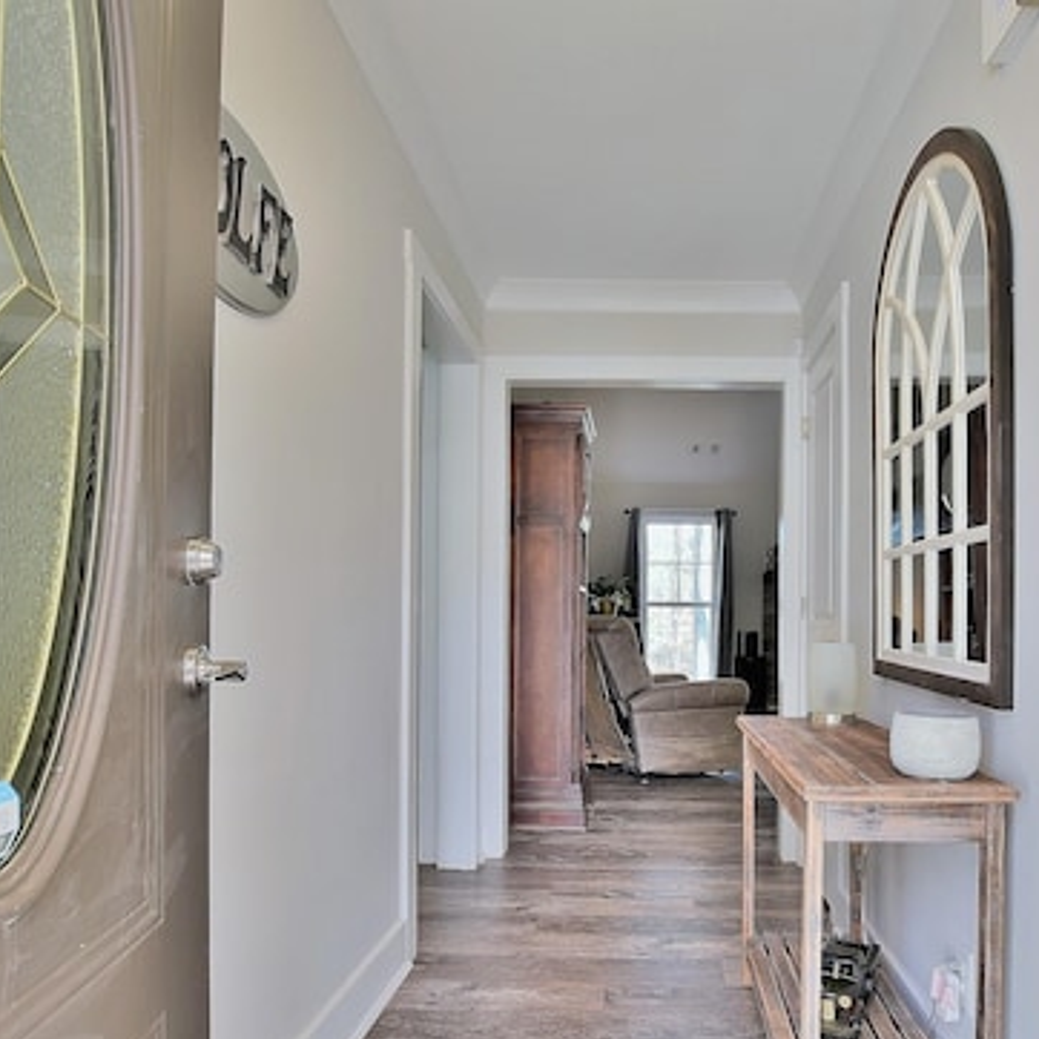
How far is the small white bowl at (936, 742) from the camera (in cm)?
161.2
